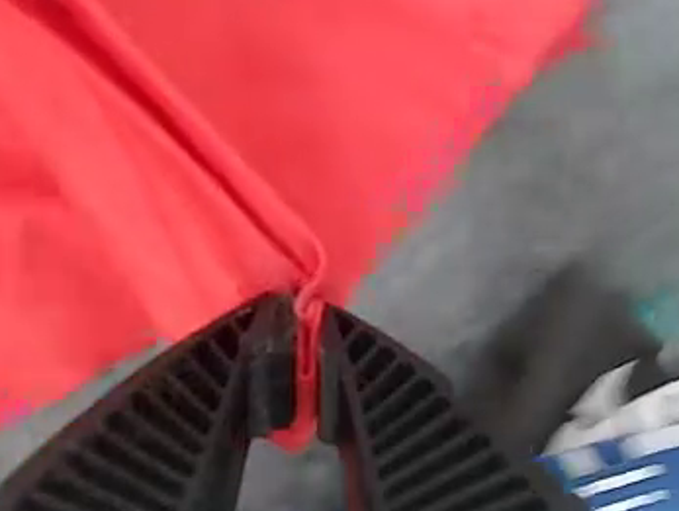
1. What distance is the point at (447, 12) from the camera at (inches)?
Around 9.4 inches.
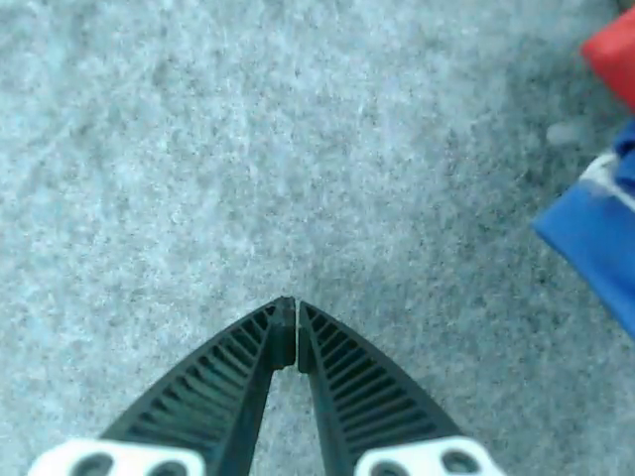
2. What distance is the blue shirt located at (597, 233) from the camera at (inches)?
Around 3.6 inches.
